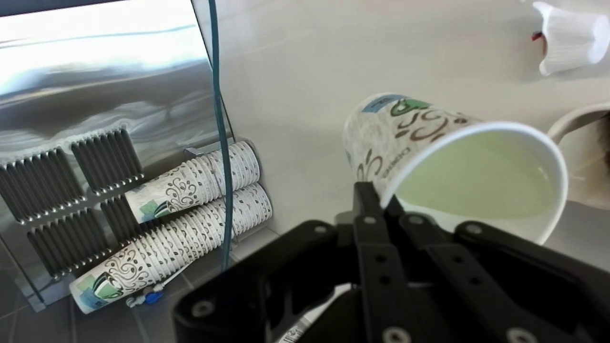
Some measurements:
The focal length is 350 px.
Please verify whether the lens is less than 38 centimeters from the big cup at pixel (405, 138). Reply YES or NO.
YES
